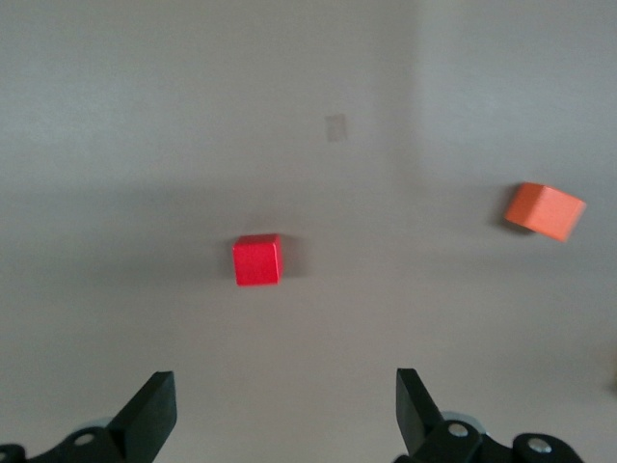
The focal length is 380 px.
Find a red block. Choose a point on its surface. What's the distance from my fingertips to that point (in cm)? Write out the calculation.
Where the fingertips would meet: at (288, 377), depth ≈ 16.4 cm
Red block: at (257, 256), depth ≈ 42.3 cm
Ahead = object depth - fingertip depth = 42.3 - 16.4 = 25.9 cm
Right of the fingertips ≈ -5.0 cm
Down from the fingertips ≈ -3.9 cm
Total distance = √(ahead² + right² + down²) = √(25.9² + (-5.0)² + (-3.9)²) = 26.7 cm
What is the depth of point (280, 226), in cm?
46.4
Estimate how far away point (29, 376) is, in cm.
51.2
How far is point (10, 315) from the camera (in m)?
0.490
